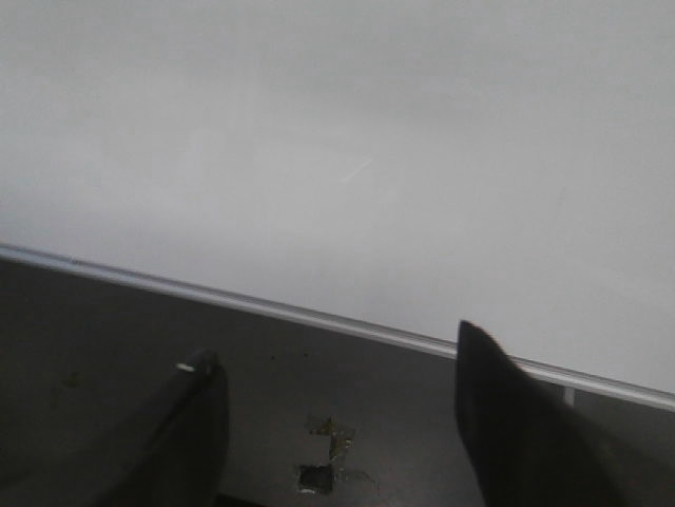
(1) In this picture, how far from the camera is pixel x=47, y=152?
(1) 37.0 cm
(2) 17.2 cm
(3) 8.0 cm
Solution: (1) 37.0 cm
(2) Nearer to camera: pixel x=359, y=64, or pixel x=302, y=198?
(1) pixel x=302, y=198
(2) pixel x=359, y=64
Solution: (2) pixel x=359, y=64
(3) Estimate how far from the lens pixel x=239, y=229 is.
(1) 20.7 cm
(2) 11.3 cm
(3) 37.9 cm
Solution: (3) 37.9 cm
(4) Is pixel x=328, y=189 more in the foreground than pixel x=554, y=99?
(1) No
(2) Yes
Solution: (1) No
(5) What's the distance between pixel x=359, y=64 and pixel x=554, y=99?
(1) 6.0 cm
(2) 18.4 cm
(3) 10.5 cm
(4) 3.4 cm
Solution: (3) 10.5 cm
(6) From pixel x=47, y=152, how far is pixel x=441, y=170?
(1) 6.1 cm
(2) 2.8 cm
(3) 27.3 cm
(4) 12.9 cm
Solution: (3) 27.3 cm
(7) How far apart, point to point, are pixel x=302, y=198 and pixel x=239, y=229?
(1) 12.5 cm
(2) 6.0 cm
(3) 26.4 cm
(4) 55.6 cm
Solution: (2) 6.0 cm
